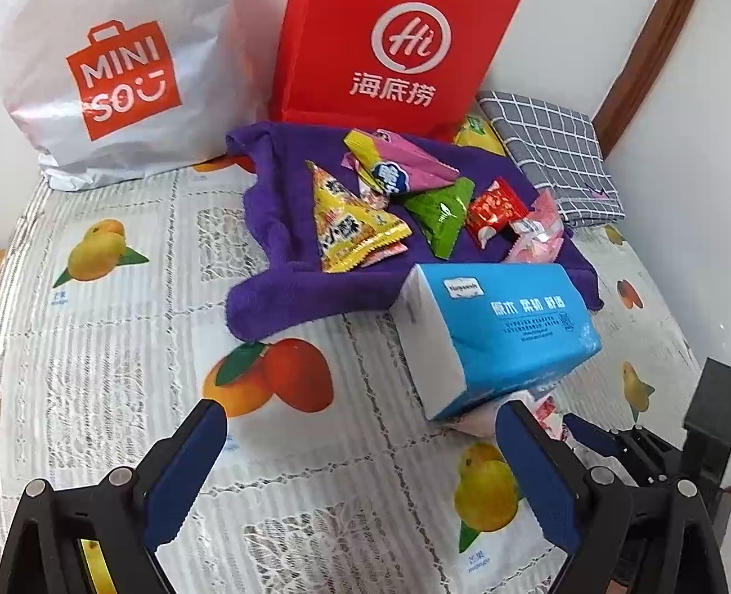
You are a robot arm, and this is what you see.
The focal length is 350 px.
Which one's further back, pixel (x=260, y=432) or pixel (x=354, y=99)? pixel (x=354, y=99)
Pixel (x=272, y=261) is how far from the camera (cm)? 21.7 cm
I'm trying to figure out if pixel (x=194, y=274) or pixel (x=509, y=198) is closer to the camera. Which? pixel (x=194, y=274)
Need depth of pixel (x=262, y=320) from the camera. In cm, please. 20.9 cm
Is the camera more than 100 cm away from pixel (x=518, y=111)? no
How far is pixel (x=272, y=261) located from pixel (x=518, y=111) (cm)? 46.7 cm
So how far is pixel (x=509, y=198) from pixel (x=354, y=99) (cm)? 19.0 cm
